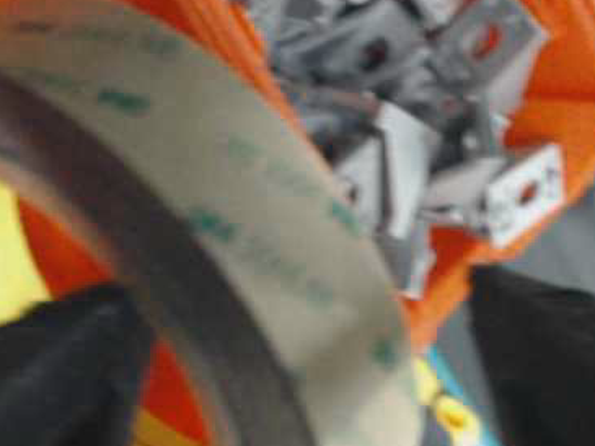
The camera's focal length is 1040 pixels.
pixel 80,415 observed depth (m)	0.132
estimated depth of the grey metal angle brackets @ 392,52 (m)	0.267
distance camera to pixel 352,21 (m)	0.261
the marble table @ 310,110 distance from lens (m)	Not in this picture
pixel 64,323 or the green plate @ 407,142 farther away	Green plate not found
